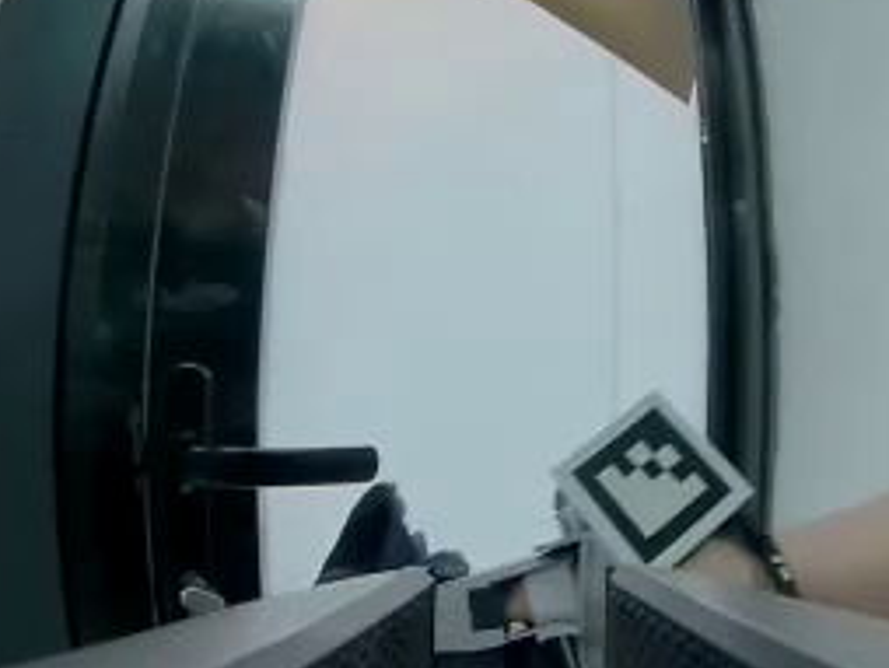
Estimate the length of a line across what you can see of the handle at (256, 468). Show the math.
Physical span ≈ 11.7 cm
Opposite edges: (183, 468), (376, 468)
Span in the image = 376 − 183 = 193 px
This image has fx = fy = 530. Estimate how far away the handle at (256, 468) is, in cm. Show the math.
Distance from the camera = focal length × physical span ÷ span in the image = 530 × 11.7 ÷ 193 = 32.1 cm
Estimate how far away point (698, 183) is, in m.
0.81
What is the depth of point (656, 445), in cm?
22.7
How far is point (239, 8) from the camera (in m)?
0.31
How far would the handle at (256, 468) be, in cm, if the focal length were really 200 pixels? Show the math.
Distance from the camera = focal length × physical span ÷ span in the image = 200 × 11.7 ÷ 193 = 12.1 cm
